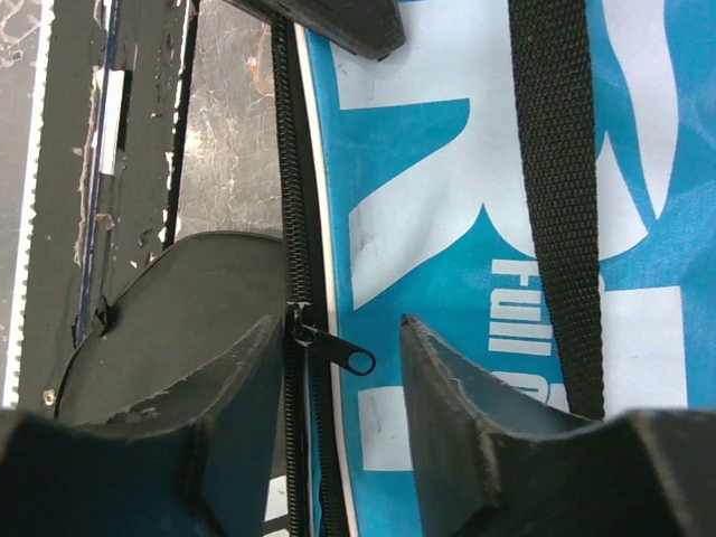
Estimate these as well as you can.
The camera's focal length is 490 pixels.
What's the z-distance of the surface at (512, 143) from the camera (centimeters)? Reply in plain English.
The z-distance from the camera to the surface at (512, 143) is 14.0 cm.
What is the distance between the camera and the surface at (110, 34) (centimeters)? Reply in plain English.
Seen from the camera, the surface at (110, 34) lies at a depth of 31.8 cm.
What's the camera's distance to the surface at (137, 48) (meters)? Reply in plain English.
The range from the camera to the surface at (137, 48) is 0.313 m.
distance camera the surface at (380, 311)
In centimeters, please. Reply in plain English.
The surface at (380, 311) lies at roughly 14.8 cm from the camera.
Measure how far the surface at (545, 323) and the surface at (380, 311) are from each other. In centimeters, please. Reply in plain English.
The actual distance between the surface at (545, 323) and the surface at (380, 311) is close to 4.9 cm.
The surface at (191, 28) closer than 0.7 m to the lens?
Yes.
